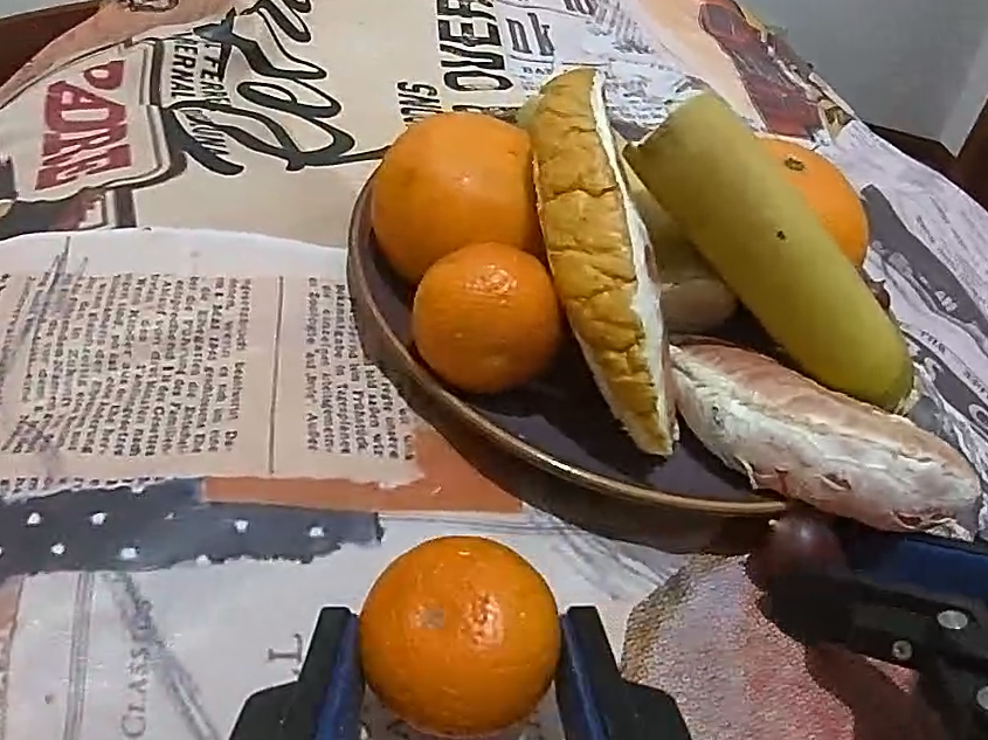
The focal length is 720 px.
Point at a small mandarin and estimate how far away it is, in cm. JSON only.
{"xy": [460, 636], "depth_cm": 10.7}
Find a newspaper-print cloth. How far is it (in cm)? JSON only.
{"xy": [89, 396], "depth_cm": 16.9}
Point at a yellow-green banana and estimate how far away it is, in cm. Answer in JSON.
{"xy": [767, 268], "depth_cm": 17.7}
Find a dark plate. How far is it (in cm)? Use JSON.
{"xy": [533, 443], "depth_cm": 17.1}
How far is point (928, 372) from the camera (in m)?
0.23
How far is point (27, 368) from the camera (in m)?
0.17
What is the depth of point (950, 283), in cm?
29.3
